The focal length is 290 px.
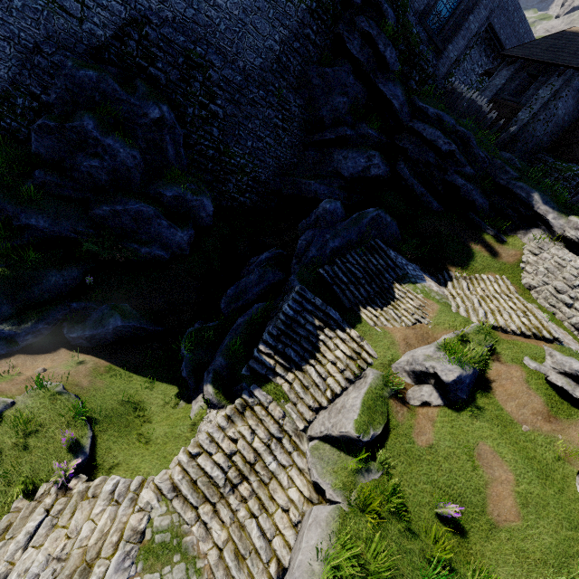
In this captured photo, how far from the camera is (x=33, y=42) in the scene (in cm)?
1217

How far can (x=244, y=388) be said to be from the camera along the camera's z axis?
938 centimetres

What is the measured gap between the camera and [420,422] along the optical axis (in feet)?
30.2

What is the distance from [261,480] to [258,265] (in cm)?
1011

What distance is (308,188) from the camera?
57.1 ft

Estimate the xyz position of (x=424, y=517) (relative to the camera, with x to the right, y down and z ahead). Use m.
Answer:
(3.56, 5.99, 7.62)

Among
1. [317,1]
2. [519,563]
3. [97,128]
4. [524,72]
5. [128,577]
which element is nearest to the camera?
[128,577]

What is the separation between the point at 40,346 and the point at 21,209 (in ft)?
18.3

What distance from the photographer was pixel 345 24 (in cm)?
1454

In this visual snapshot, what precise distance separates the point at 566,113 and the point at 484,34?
16.8 meters

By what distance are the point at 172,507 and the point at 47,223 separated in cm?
1186

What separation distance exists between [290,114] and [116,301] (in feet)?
45.0

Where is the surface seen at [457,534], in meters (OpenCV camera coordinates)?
(4.38, 6.39, 7.56)

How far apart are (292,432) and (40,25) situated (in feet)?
61.3

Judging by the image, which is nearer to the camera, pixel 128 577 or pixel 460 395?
pixel 128 577

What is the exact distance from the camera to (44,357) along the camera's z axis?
38.0 ft

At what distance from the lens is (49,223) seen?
39.6ft

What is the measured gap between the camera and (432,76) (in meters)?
17.6

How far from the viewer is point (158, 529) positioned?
6.88m

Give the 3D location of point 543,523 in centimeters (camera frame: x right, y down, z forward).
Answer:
(643, 592, 733)

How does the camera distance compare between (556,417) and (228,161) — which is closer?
(556,417)

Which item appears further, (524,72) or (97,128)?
(524,72)

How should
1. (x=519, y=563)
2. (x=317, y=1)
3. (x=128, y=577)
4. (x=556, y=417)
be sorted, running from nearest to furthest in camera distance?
1. (x=128, y=577)
2. (x=519, y=563)
3. (x=556, y=417)
4. (x=317, y=1)
